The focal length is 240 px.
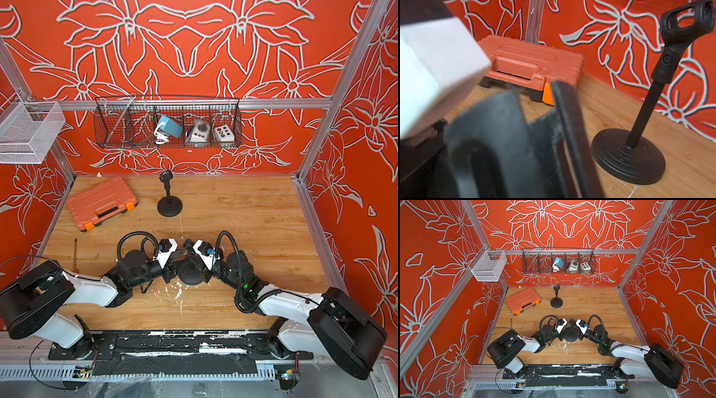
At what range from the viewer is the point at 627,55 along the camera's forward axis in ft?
2.162

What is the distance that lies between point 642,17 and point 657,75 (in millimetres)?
313

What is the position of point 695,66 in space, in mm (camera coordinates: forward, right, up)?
(559, 273, 58)

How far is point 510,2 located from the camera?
0.783m

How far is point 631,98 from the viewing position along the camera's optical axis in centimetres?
62.1

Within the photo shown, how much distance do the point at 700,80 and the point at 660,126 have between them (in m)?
0.119

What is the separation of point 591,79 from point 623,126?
0.209 metres

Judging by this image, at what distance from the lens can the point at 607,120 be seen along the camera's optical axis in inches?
20.13

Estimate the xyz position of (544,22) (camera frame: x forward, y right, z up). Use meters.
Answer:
(0.849, -0.054, 0.235)

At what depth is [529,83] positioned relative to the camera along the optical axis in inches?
19.64

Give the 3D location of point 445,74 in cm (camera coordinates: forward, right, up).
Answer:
(6.5, -3.2, 0.7)

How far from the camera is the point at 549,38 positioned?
2.753 feet

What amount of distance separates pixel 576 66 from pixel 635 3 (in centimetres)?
20.1

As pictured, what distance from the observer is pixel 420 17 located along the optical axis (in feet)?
0.227

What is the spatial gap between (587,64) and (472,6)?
14.47 inches

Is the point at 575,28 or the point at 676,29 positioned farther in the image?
the point at 575,28

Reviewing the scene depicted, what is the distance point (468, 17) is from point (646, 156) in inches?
22.98

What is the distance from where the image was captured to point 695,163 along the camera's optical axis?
444mm

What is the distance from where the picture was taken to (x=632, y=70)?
0.654 m
